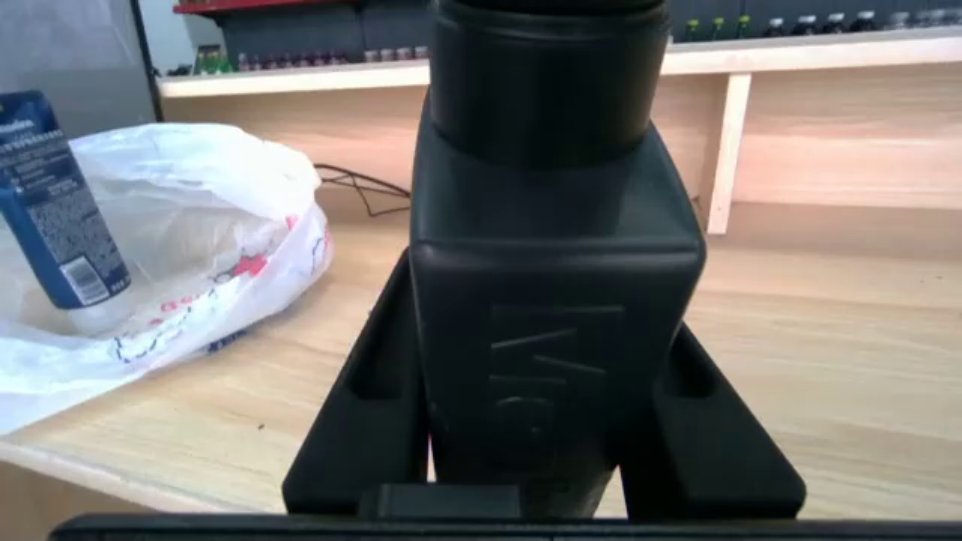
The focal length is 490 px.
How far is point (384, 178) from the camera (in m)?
0.708
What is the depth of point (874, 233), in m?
0.466
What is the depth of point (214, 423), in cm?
31.7
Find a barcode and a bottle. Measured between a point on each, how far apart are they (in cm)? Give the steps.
Barcode: at (87, 286), depth ≈ 40.5 cm
Bottle: at (48, 208), depth ≈ 38.1 cm
Offset in the image plane ≈ 6.3 cm
Depth offset = 40.5 − 38.1 = 2.4 cm
Straight-line distance = √(offset in the image plane² + depth offset²) = √(6.3² + 2.4²) = 6.7 cm
